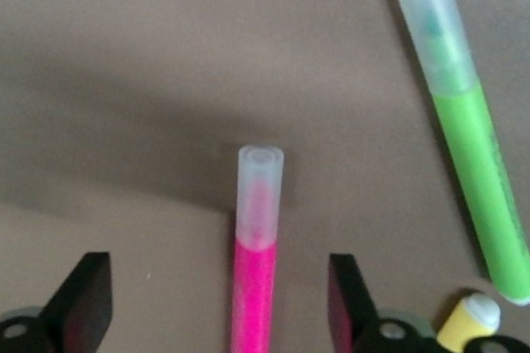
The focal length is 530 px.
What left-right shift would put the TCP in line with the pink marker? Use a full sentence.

The left/right displacement of the pink marker relative to the tool tip is 1.0 centimetres to the right.

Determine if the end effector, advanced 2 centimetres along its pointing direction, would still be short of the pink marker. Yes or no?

Yes.

